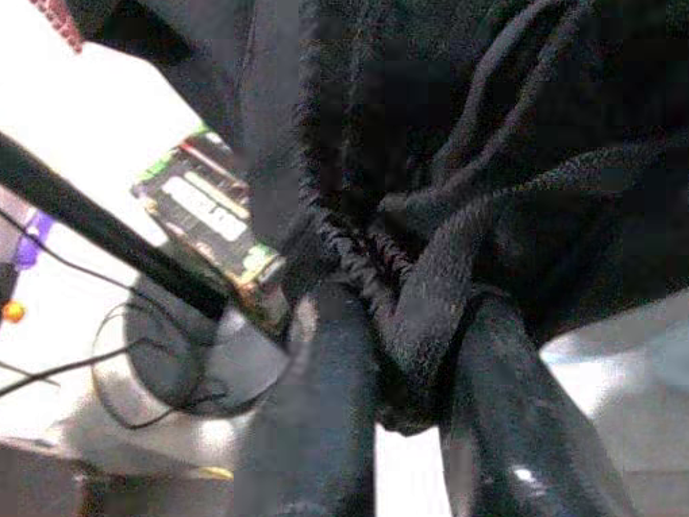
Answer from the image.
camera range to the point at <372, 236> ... 98mm
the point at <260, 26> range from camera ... 111mm
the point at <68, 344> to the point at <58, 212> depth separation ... 278mm
